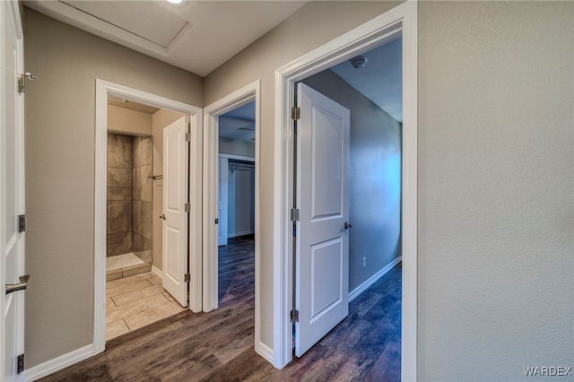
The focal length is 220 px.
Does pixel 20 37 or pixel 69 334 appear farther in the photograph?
pixel 69 334

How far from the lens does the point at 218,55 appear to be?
2012 mm

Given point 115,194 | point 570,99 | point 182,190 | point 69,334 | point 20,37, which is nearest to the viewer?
point 570,99

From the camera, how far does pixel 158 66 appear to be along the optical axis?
82.7 inches

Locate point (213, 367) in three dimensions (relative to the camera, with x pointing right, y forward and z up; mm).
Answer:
(-531, 1632, -1280)

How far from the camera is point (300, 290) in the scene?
1.70m

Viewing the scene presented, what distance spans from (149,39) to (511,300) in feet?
9.17

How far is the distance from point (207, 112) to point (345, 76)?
1513 millimetres

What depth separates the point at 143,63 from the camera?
2008 mm

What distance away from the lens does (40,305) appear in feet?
5.06

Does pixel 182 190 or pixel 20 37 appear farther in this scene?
pixel 182 190

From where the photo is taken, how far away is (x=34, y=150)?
4.99 ft

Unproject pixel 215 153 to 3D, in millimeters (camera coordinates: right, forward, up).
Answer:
(-753, 2371, 393)

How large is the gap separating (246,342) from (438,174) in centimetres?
192

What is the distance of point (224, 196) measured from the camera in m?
5.48

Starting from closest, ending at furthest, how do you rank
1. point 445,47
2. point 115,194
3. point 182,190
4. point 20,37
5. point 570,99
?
point 570,99, point 445,47, point 20,37, point 182,190, point 115,194

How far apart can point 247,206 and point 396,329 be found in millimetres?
4991

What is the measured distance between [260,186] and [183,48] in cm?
137

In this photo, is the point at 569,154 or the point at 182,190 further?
the point at 182,190

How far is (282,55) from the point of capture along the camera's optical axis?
162 cm

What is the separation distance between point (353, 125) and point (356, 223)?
46.2 inches

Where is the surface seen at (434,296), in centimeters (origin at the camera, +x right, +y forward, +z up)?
(66, 100, -47)

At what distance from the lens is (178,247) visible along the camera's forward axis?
2516 millimetres
